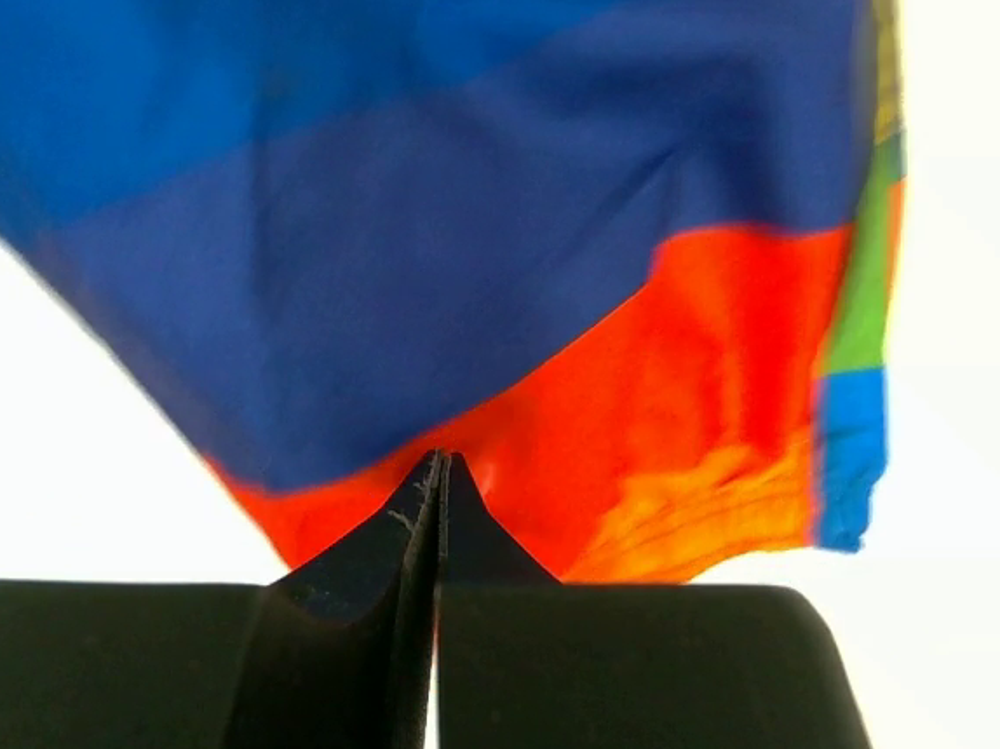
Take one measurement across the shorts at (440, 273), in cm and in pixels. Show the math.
Actual span ≈ 27.6 cm
Edges: (37, 273), (892, 273)
Span in pixels = 892 - 37 = 855 px
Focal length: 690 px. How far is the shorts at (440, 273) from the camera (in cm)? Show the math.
Depth = focal length · actual span / span in pixels = 690 · 27.6 / 855 = 22.3 cm
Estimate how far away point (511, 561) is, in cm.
8.9
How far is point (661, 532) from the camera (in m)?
0.23
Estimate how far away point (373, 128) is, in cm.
20.0
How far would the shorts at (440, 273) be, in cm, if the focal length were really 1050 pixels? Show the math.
Depth = focal length · actual span / span in pixels = 1050 · 27.6 / 855 = 33.9 cm
